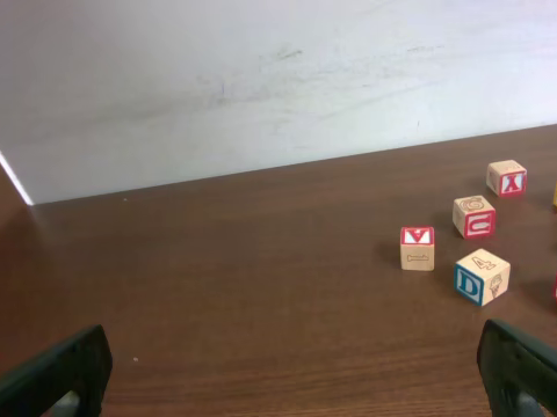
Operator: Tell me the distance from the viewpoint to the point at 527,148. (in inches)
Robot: Close to 20.6 inches.
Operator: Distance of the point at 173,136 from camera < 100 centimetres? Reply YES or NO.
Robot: YES
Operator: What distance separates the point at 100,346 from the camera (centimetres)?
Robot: The camera is 9.1 centimetres from the point at 100,346.
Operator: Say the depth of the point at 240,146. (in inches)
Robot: The depth is 25.0 inches.
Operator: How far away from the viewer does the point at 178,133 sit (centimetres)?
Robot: Looks like 63.2 centimetres.
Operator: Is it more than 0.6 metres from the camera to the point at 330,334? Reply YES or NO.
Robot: NO
